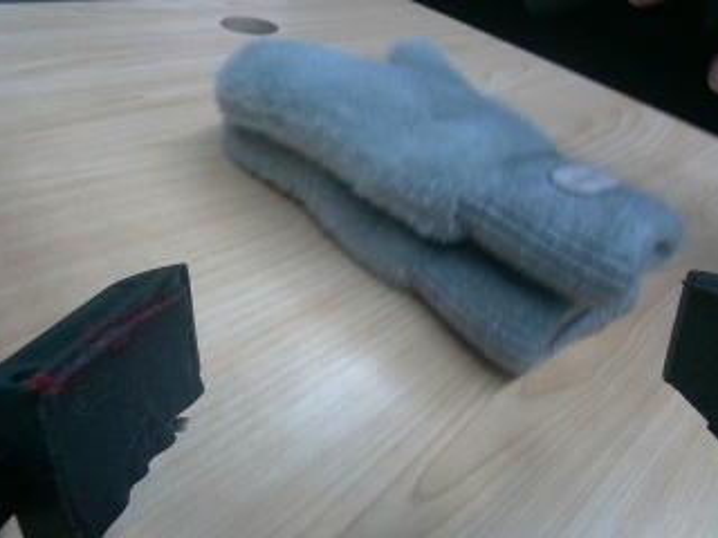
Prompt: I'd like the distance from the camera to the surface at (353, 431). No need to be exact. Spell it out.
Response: one hundred fifty-eight millimetres

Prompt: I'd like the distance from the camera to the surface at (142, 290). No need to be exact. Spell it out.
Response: seventy-seven millimetres

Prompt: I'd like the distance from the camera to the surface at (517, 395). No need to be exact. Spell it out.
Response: one hundred seventy-six millimetres

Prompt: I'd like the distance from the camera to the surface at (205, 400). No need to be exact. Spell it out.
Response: one hundred sixty millimetres

